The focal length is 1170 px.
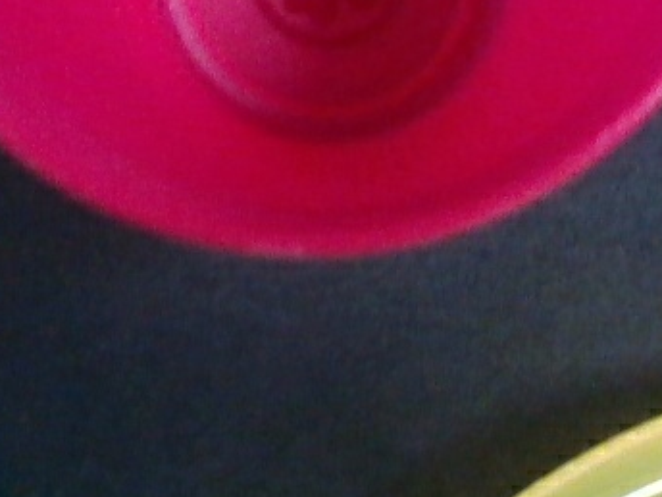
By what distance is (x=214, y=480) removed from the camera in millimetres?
180

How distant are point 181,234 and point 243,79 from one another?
8.4cm

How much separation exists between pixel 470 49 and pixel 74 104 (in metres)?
0.078

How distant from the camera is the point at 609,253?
0.582 feet

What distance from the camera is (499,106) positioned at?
0.446ft

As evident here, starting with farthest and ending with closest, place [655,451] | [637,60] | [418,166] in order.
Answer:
[655,451] → [418,166] → [637,60]

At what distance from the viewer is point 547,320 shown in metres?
0.178

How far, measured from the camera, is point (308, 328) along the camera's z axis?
179 millimetres

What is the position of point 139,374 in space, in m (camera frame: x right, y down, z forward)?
(-0.029, 0.019, 0.180)

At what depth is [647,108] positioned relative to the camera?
0.091 m

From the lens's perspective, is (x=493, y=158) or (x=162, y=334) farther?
(x=162, y=334)

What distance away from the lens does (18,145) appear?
93 millimetres

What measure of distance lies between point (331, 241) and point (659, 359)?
3.93 inches

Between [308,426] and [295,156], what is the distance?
46 mm

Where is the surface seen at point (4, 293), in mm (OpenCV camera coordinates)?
(-50, 7, 180)

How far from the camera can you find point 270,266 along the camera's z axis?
0.586ft

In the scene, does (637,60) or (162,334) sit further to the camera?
(162,334)

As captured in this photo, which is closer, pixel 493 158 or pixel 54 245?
pixel 493 158

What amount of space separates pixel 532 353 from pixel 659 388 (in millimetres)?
20

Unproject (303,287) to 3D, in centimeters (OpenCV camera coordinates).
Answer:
(-0.4, 0.6, 17.9)

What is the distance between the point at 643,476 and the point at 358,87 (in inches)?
2.75

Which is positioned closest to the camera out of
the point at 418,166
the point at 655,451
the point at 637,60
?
the point at 637,60

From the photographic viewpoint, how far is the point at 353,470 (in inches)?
7.08
